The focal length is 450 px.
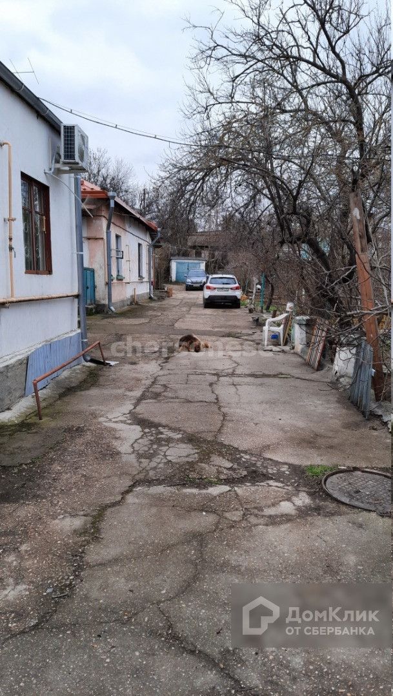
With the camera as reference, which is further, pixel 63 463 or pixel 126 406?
pixel 126 406

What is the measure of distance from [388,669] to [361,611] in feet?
1.18

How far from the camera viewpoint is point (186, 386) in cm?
692

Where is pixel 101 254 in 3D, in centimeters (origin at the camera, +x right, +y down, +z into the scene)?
(-317, -313, 1506)

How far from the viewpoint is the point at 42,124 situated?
6.42 meters

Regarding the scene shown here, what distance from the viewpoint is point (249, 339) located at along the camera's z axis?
38.2ft

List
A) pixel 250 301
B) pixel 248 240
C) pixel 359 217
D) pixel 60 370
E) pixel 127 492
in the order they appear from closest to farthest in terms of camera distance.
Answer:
pixel 127 492
pixel 359 217
pixel 60 370
pixel 248 240
pixel 250 301

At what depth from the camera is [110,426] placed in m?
5.06

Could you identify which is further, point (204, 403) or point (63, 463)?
point (204, 403)

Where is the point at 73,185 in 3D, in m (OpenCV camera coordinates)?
(-2.12, -2.81, 7.78)

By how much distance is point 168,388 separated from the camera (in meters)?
6.78

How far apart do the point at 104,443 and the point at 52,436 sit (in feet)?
1.97

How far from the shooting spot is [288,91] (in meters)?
7.38

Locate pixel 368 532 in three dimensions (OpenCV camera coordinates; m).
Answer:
(1.16, 1.25, 3.04)

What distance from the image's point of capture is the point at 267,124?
745 cm

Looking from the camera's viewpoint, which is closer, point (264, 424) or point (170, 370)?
point (264, 424)

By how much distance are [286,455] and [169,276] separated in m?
41.6

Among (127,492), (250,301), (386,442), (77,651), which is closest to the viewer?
(77,651)

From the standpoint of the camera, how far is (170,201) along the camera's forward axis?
28.8 ft

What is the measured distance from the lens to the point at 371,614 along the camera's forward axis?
235cm

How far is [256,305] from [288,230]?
1245 cm

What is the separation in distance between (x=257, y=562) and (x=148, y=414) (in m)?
2.98

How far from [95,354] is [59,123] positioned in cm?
421
